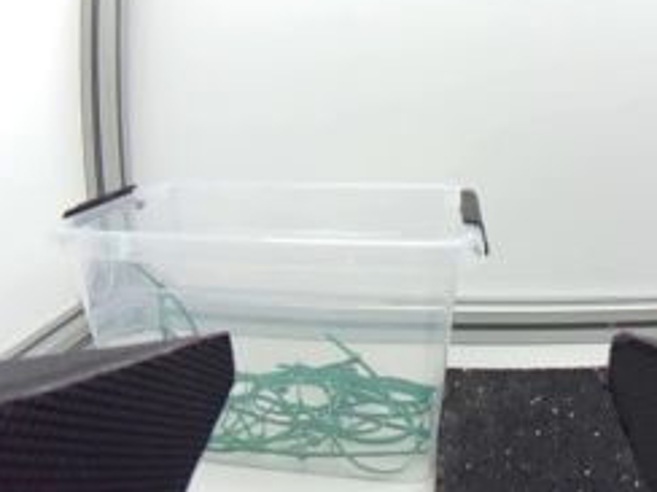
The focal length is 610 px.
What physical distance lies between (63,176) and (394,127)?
0.354 m

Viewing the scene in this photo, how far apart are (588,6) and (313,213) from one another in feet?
1.135

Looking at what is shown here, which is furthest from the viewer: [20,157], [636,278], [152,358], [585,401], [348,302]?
[636,278]

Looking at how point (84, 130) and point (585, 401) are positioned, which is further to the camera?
point (84, 130)

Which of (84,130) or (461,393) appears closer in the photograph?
(461,393)

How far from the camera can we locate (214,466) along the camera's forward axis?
1.369 ft

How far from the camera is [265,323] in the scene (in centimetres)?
36.9

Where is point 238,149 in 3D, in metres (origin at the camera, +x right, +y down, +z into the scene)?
(-0.100, -0.104, 0.656)

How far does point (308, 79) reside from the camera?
0.620 m

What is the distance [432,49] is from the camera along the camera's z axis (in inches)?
23.08

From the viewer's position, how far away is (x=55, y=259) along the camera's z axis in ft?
1.952

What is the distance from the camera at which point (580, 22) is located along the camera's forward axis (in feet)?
1.796

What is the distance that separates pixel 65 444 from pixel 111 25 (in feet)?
2.102

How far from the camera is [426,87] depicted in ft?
1.961

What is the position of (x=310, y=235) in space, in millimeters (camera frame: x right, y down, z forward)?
(-15, -9, 518)

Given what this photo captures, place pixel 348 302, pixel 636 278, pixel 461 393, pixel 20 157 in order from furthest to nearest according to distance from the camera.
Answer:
pixel 636 278
pixel 20 157
pixel 461 393
pixel 348 302

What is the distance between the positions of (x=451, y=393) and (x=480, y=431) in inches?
2.43

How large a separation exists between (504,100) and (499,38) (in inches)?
2.51

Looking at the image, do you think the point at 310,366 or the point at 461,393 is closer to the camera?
the point at 310,366

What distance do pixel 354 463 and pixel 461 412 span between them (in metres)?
0.107

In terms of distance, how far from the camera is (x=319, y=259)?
0.337m

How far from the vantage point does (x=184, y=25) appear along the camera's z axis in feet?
2.071

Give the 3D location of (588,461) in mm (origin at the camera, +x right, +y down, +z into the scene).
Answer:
(171, 152, 373)
